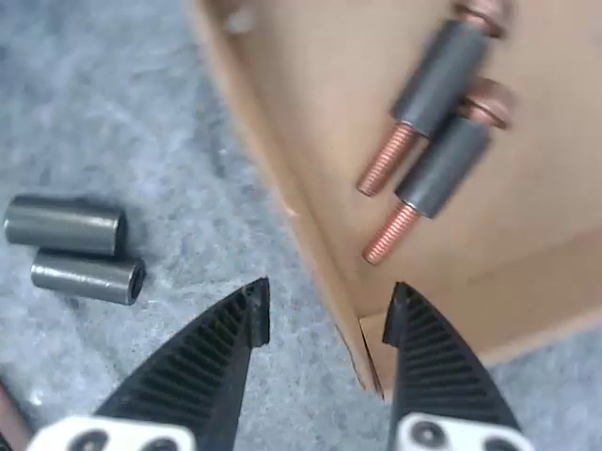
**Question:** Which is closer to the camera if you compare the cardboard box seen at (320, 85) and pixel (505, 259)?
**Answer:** cardboard box seen at (320, 85)

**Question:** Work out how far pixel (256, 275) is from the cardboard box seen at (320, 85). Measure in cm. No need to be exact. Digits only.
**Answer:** 8

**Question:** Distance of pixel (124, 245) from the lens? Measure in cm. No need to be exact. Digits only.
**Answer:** 17

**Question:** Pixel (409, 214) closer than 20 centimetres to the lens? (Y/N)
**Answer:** Y

